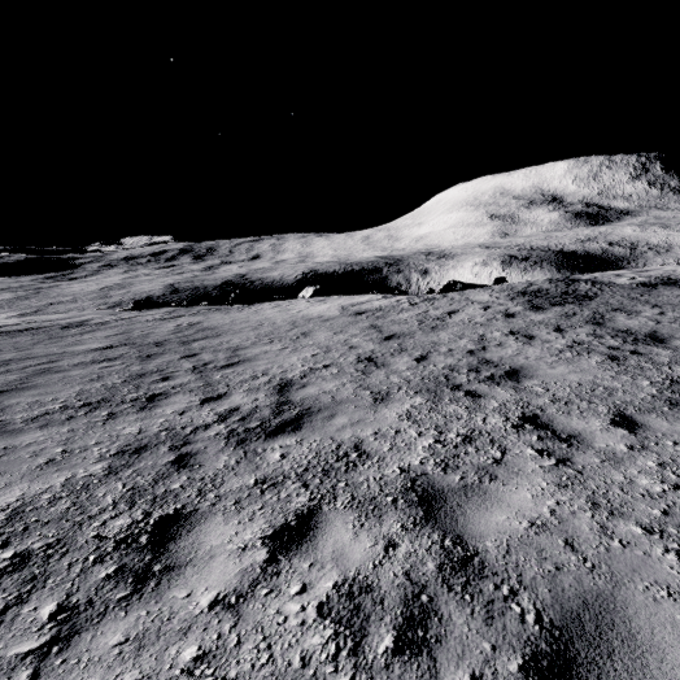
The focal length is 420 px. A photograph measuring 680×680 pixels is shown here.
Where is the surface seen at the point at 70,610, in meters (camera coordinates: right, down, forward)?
(-1.63, 1.65, 2.50)

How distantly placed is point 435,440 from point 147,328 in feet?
44.9

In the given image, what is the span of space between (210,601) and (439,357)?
6.77 metres

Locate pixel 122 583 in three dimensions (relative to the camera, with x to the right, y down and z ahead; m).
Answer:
(-1.43, 1.61, 2.71)

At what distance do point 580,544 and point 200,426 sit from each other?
454 cm

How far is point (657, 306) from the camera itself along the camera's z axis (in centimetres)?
1171

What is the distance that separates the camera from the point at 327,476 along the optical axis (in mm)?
3975

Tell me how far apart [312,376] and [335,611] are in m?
5.41

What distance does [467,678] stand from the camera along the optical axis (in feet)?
6.19

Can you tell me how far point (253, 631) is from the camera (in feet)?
7.38

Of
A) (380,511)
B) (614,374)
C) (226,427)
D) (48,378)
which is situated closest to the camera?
(380,511)

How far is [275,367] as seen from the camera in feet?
28.1

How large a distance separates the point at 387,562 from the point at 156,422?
13.8 ft

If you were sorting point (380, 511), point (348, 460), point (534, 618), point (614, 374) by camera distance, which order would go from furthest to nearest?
point (614, 374) > point (348, 460) > point (380, 511) > point (534, 618)

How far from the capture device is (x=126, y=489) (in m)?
3.96

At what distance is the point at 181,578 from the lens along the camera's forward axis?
8.91 feet

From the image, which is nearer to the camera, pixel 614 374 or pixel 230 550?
pixel 230 550

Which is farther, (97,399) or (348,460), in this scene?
(97,399)

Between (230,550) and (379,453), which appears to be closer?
(230,550)

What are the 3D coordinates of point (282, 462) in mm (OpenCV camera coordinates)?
(-607, 1316, 4370)

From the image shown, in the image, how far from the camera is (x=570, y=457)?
4.00 metres

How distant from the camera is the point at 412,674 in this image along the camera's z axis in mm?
1927

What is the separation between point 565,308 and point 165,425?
12.0 m
